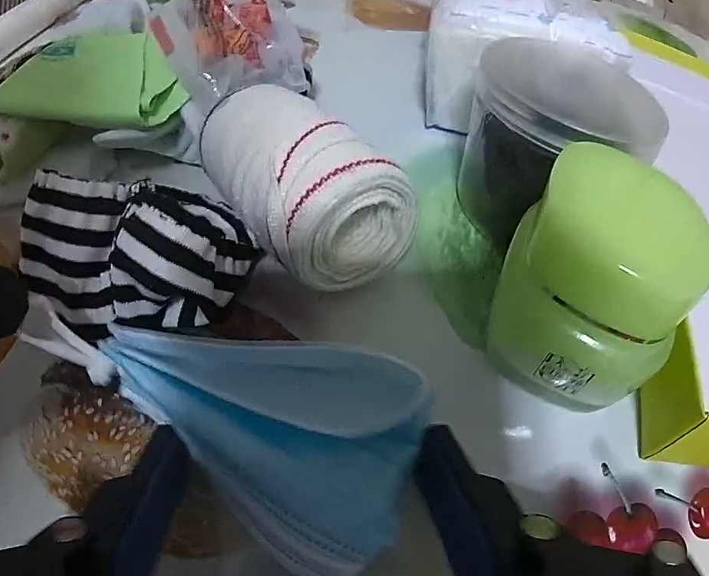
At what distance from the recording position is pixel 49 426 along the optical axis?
12.1cm

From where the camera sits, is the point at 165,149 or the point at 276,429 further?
the point at 165,149

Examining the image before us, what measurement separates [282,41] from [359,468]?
0.161 meters

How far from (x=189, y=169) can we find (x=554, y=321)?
158 millimetres

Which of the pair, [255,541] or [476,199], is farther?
[476,199]

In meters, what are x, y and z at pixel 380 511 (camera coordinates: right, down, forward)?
(0.007, 0.050, 0.098)

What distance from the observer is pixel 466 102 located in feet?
0.626

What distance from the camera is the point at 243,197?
0.439 feet

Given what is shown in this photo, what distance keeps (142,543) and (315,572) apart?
0.134ft

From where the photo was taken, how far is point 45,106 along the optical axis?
0.144 meters

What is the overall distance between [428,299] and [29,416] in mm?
137

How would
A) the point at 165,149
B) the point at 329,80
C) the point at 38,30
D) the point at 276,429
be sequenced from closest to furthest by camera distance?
the point at 276,429 → the point at 165,149 → the point at 329,80 → the point at 38,30

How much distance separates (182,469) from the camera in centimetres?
10.1

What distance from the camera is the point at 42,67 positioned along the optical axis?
0.159 metres

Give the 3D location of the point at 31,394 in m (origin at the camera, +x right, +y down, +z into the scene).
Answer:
(-0.106, 0.034, 0.127)

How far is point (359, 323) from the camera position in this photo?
0.148m

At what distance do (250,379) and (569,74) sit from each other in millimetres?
140

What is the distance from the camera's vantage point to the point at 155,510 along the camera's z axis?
3.20 inches

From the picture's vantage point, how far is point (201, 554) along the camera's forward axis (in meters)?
0.104

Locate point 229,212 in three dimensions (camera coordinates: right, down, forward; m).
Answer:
(-0.038, -0.023, 0.140)

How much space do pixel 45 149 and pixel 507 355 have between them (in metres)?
0.192

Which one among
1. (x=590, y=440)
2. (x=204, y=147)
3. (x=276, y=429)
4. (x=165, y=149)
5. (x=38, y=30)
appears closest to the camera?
(x=276, y=429)

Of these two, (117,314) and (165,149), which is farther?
(165,149)
